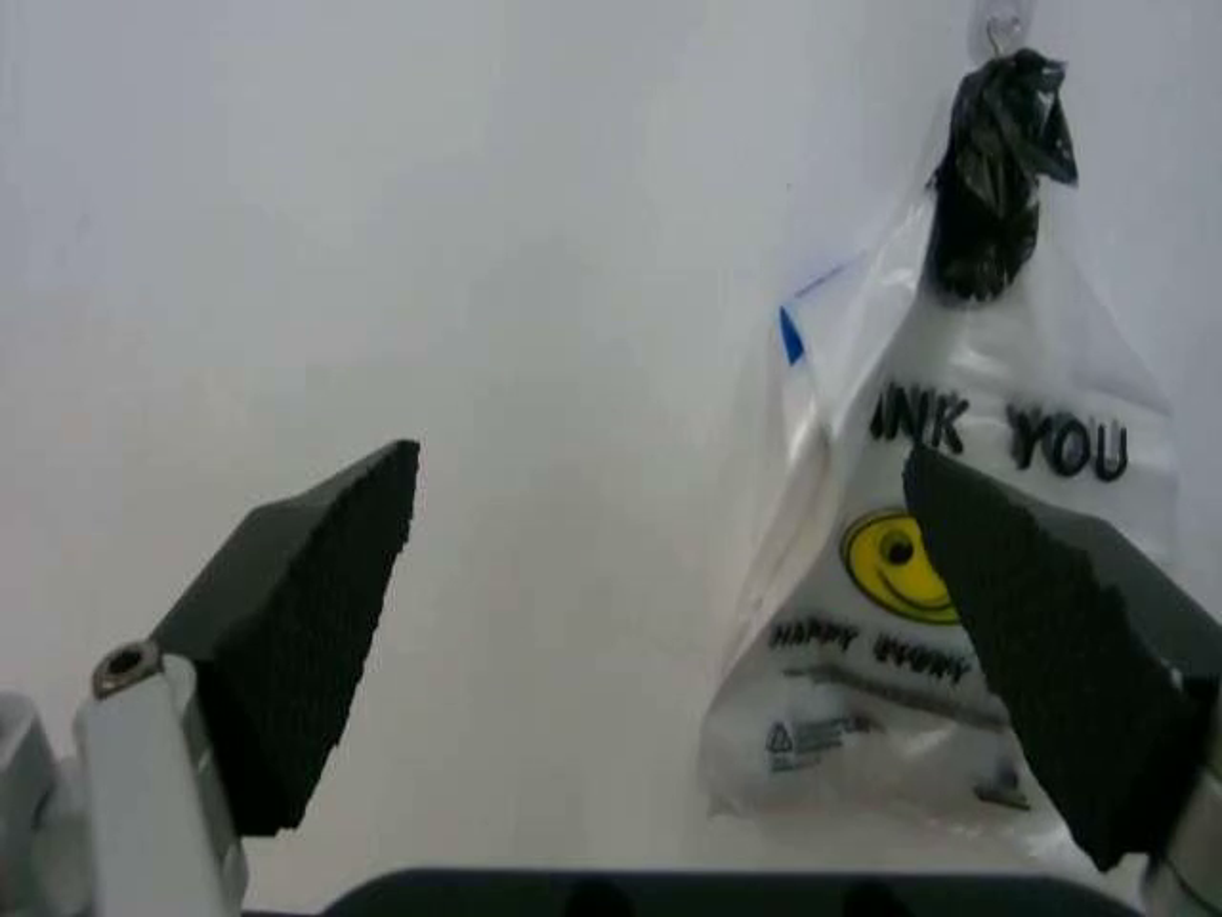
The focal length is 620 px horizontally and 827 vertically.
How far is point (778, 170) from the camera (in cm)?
42.7
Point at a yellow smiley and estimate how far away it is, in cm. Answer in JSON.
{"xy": [884, 554], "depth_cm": 47.7}
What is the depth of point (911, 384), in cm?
45.9
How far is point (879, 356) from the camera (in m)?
0.381
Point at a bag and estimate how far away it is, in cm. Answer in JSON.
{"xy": [854, 696], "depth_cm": 50.5}
